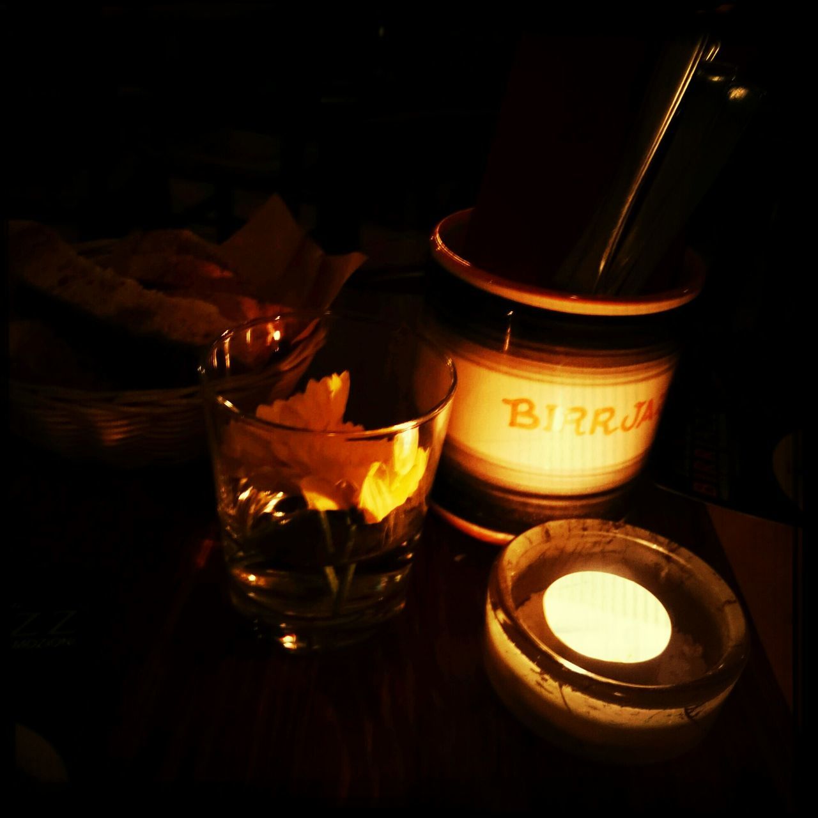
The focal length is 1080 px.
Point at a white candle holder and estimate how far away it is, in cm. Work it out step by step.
Pixel: (608, 686)
Edges: (490, 588), (726, 696)
Size in the image = √((726 - 490)² + (696 - 588)²) = 260 px
Real size ≈ 8.0 cm
Depth = focal length · real size / size in the image = 1080 · 8.0 / 260 = 33.2 cm
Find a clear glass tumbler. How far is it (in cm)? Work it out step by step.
Pixel: (322, 467)
Edges: (310, 648), (332, 315)
Size in the image = √((332 - 310)² + (648 - 315)²) = 334 px
Real size ≈ 11.1 cm
Depth = focal length · real size / size in the image = 1080 · 11.1 / 334 = 35.9 cm
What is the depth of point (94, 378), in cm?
43.9
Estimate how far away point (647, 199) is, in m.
0.351
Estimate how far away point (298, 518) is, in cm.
35.9
